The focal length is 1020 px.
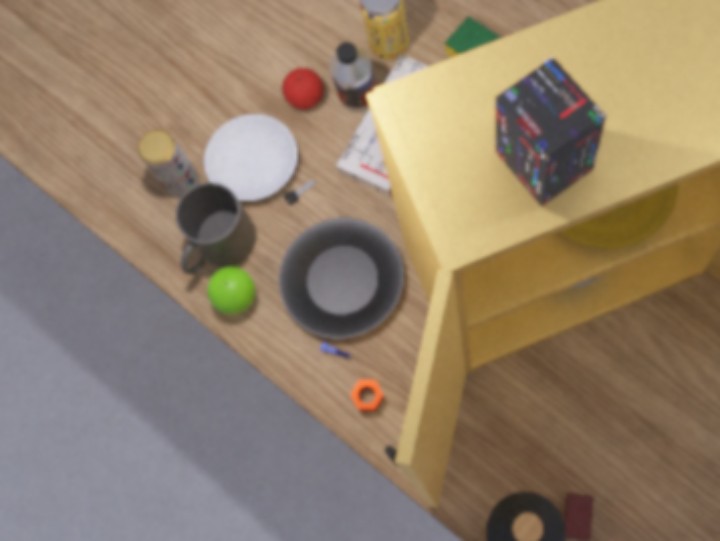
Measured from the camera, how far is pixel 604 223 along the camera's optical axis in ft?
3.893

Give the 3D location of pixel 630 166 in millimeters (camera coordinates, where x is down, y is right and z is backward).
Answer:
(-100, 260, -962)

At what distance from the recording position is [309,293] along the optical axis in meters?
1.472

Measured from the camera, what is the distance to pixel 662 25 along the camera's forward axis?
1002mm

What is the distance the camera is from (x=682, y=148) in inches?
37.82

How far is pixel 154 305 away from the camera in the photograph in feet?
7.733

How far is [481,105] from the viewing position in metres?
1.000

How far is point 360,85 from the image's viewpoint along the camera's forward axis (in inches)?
58.06

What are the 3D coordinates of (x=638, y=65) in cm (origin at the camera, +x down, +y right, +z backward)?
(-20.5, 27.8, -99.2)

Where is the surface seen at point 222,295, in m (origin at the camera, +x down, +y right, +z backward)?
(0.034, -0.189, -1.429)

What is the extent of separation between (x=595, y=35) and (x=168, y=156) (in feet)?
2.152

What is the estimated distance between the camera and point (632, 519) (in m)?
1.329

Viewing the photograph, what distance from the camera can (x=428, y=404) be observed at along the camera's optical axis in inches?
37.91

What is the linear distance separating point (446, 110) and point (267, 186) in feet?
1.868
